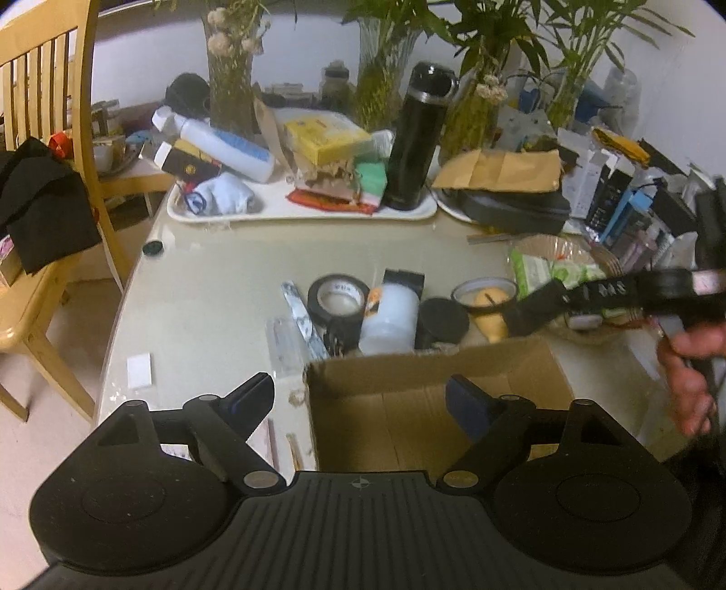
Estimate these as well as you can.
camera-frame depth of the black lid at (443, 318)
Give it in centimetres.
34.0
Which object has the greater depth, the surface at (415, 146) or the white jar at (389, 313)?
surface at (415, 146)
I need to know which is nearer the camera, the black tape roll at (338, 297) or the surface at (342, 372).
surface at (342, 372)
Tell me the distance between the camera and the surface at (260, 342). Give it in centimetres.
33.4
